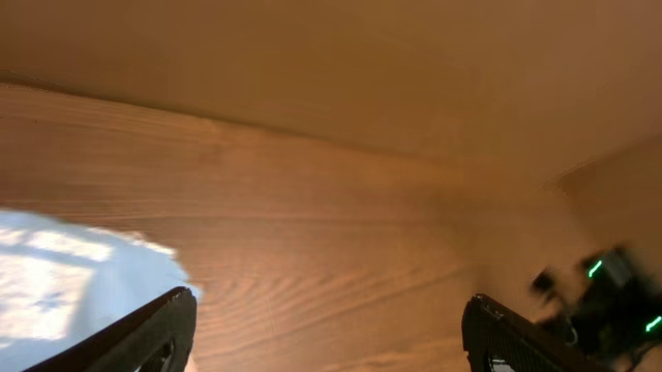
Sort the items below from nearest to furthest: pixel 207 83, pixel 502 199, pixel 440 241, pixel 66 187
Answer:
pixel 66 187 < pixel 207 83 < pixel 440 241 < pixel 502 199

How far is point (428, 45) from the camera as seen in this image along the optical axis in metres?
0.468

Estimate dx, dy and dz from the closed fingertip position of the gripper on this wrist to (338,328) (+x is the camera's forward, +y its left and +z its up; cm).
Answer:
(37.7, -1.0, -16.5)

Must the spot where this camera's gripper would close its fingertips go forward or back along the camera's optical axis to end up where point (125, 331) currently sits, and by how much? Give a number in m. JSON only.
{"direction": "back", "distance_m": 0.029}

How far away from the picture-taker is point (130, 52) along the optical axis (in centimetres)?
39.3

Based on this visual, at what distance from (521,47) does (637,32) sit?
7.66 inches

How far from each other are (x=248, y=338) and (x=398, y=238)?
0.324 meters

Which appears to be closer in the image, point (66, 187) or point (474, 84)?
point (66, 187)

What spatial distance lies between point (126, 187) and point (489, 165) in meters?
0.811

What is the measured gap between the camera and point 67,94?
1.399 feet

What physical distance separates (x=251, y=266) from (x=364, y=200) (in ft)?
0.825

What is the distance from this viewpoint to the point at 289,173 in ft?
1.825

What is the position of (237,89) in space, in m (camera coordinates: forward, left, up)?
(0.477, 0.135, 0.139)

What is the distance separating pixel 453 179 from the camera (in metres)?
0.818

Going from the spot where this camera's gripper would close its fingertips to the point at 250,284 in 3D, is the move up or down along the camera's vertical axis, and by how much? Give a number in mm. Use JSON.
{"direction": "down", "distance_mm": 93}

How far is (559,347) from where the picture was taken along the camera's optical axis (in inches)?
2.48

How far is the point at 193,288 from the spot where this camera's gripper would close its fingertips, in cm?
35.4

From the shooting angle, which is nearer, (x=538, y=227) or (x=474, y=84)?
(x=474, y=84)

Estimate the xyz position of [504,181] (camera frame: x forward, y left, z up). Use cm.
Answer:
(95.8, -49.3, 1.6)

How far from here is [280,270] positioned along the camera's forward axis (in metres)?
0.468

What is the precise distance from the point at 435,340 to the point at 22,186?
1.964ft

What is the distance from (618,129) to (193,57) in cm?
96.1

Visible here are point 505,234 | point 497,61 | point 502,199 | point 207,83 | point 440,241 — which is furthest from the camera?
point 502,199

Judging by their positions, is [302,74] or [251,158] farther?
[251,158]

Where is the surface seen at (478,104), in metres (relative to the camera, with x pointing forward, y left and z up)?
(0.619, -0.270, 0.152)

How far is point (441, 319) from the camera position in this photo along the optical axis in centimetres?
58.1

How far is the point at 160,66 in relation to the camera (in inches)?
16.48
